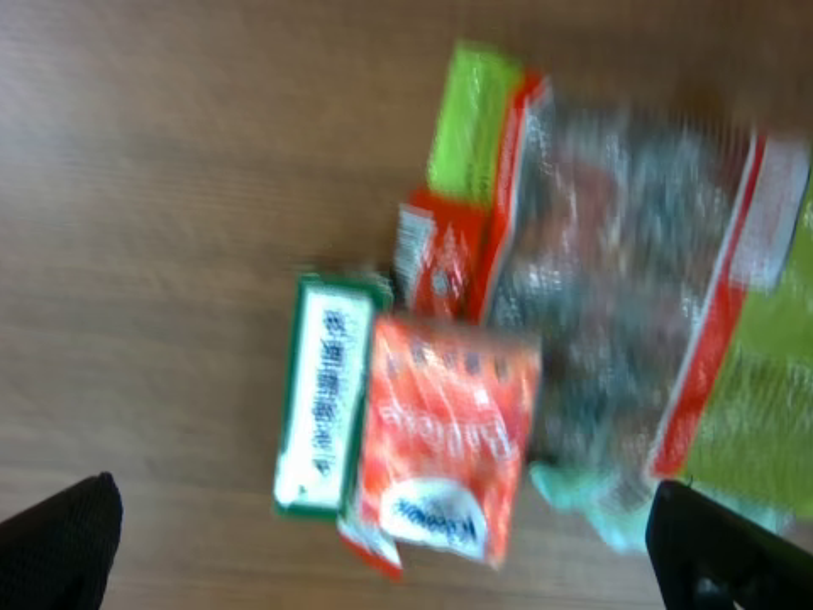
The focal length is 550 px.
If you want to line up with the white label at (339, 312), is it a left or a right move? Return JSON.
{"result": "left"}
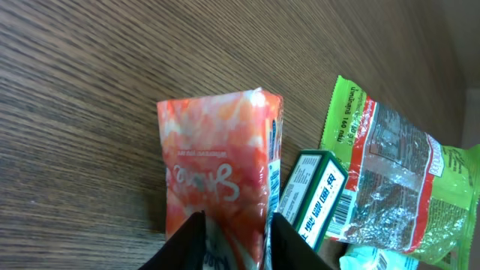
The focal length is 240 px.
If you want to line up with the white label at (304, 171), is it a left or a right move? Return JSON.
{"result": "right"}
